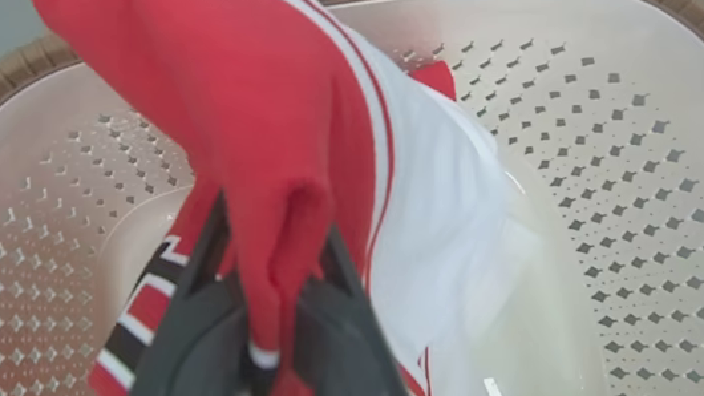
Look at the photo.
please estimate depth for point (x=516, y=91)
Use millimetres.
311
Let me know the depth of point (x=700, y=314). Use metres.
0.283
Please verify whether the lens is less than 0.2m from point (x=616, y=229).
No
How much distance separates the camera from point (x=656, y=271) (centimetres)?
30.2
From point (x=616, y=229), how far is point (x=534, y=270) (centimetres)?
5.6
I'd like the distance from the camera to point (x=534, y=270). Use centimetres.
36.3
